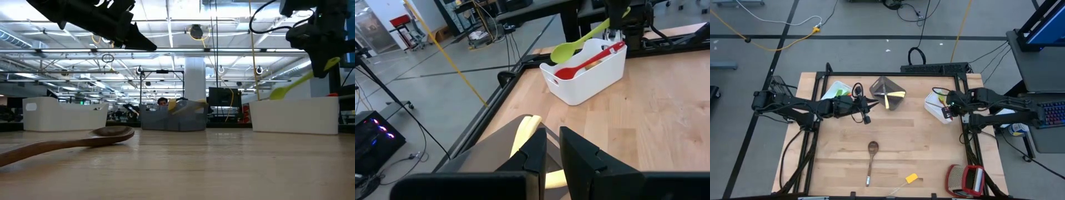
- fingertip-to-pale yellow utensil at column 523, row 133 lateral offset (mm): 28 left
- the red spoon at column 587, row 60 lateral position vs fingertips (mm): 137 right
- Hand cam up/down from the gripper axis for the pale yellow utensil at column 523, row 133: down
